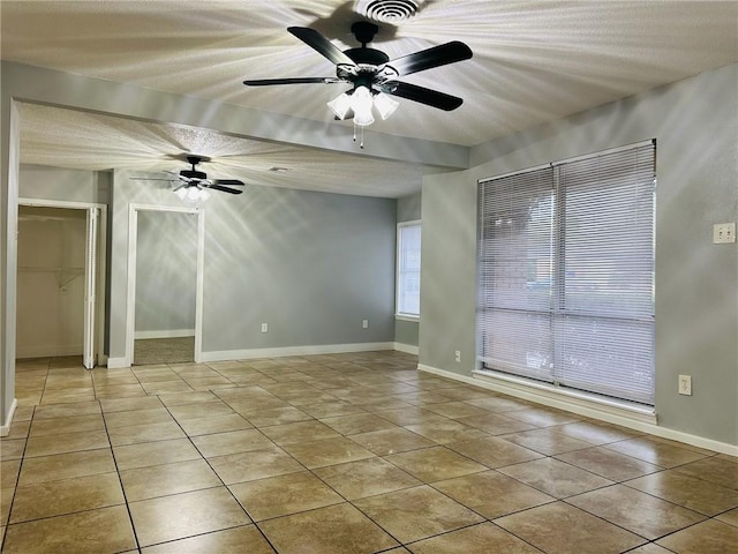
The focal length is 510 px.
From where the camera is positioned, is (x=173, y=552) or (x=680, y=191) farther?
(x=680, y=191)

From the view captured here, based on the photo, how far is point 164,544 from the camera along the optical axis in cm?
213

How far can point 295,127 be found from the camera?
4480mm

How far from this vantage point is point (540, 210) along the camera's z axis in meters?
4.73

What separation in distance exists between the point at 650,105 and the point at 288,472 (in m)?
3.58

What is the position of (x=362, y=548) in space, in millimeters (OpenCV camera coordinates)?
(-26, 1119, 2121)

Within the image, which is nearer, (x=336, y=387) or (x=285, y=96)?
(x=285, y=96)

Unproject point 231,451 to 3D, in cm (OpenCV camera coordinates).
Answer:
(-89, 112, 331)

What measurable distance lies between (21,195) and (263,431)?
4.50m

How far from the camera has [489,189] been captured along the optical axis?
5.35 meters

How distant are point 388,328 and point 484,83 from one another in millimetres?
5256

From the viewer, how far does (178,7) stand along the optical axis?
104 inches

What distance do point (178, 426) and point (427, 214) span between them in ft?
12.2

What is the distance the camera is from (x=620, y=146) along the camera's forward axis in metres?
4.00

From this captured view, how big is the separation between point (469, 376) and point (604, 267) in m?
1.98

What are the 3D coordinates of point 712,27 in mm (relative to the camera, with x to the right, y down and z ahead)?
(1863, -1356, 2795)

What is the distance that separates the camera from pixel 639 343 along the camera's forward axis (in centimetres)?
385

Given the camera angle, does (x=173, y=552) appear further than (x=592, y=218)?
No

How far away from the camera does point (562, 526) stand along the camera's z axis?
2340 mm

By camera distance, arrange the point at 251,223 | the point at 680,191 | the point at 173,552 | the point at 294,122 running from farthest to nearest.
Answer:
1. the point at 251,223
2. the point at 294,122
3. the point at 680,191
4. the point at 173,552

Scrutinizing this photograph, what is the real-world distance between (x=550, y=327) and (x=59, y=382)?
5.01m

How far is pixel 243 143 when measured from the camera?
4.96 meters

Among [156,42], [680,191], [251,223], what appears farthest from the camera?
[251,223]
